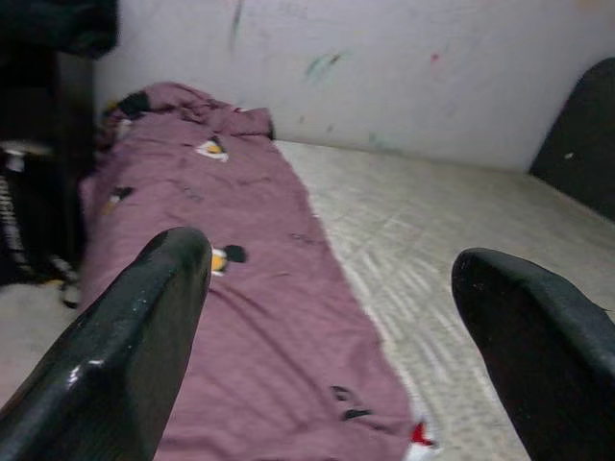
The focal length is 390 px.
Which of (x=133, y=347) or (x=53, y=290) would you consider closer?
(x=133, y=347)

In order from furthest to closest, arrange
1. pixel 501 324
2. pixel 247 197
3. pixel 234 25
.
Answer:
pixel 234 25, pixel 247 197, pixel 501 324

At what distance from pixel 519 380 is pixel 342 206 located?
37.01 inches

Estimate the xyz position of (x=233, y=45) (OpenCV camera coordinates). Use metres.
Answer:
(-0.231, -0.555, 1.168)

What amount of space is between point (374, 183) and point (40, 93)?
34.25 inches

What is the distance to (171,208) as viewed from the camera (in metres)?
0.76

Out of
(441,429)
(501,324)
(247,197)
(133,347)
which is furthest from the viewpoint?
(247,197)

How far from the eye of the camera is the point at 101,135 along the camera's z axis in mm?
1122

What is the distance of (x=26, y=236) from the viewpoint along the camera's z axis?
3.051ft

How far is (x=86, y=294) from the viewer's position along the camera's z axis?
607mm

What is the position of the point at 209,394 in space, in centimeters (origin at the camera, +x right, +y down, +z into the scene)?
(-11.2, 18.5, 43.8)

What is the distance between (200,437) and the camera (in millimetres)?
389

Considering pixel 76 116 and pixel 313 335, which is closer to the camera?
pixel 313 335

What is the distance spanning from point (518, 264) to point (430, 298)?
70.6 cm

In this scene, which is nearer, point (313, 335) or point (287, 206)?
point (313, 335)

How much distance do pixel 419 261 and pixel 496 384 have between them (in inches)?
31.55

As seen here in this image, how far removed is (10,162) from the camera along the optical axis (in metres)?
0.85

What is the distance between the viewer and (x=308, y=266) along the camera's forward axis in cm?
70.4

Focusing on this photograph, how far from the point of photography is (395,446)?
0.43 meters

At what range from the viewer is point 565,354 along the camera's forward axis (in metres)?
0.06

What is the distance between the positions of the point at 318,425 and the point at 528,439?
0.40 m

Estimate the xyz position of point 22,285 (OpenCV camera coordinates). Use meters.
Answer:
(-0.732, 0.142, 0.989)

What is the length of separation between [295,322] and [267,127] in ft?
2.58
